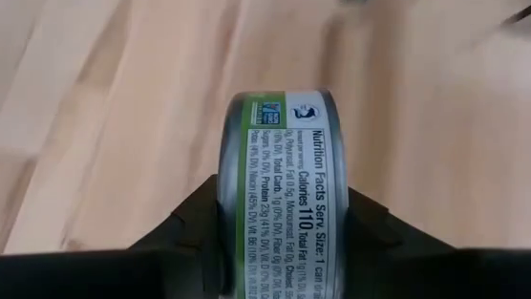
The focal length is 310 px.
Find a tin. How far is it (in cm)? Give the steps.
Position in the image: (286, 192)
Endpoints: (219, 198), (347, 198)
Span in pixels = 347 - 219 = 128 px
True span ≈ 3.3 cm
Distance from the camera = focal length · true span / span in pixels = 310 · 3.3 / 128 = 8.0 cm
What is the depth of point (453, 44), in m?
0.327
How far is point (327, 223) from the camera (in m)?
0.078
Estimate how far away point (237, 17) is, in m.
0.304
